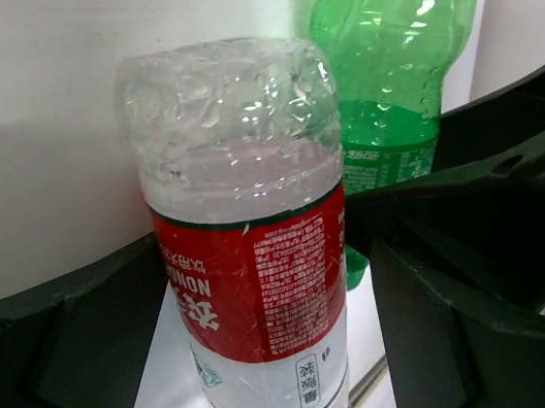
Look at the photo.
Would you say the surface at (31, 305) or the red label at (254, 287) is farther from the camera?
red label at (254, 287)
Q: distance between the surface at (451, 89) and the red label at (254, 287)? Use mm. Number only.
277
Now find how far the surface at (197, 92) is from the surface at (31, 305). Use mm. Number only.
60
